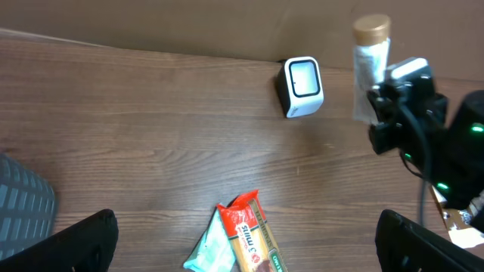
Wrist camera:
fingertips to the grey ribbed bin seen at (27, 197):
39.5 cm
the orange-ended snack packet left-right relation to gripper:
right
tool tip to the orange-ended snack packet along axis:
27.4 cm
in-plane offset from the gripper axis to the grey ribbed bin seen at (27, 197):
30.4 cm left, 15.5 cm down
